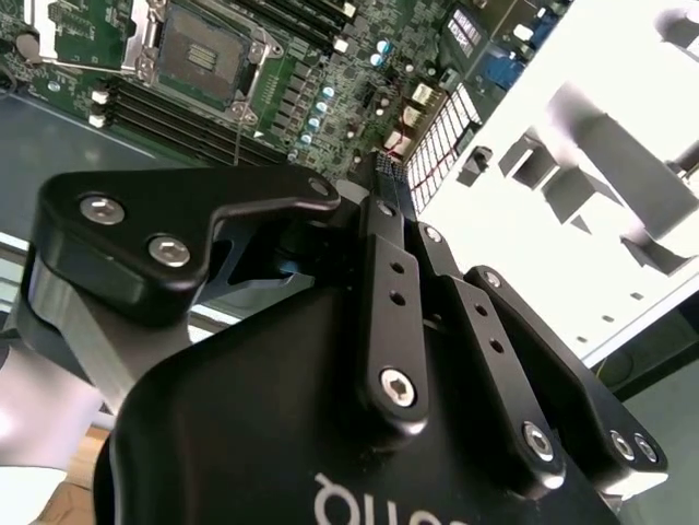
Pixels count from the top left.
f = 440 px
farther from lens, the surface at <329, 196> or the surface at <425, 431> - the surface at <329, 196>
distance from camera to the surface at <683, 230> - 23.6 centimetres
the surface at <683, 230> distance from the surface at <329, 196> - 22.4 centimetres
